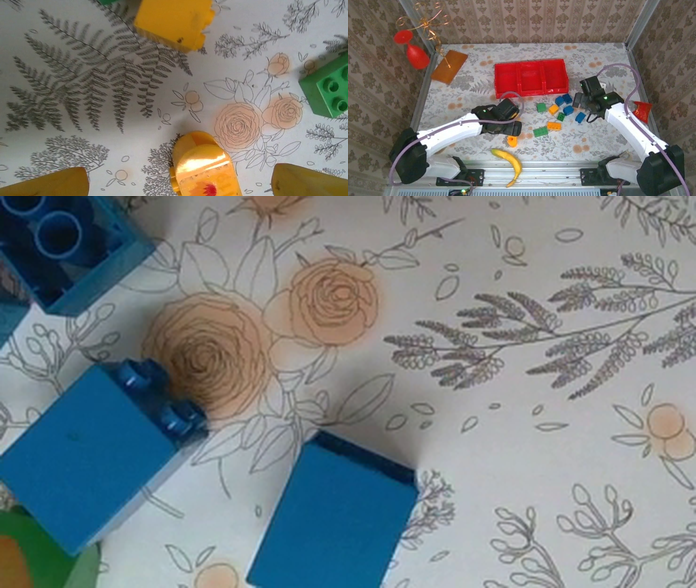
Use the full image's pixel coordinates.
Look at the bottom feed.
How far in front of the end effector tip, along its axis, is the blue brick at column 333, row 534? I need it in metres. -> 0.07 m
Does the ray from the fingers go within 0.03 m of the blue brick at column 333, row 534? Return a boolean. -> False
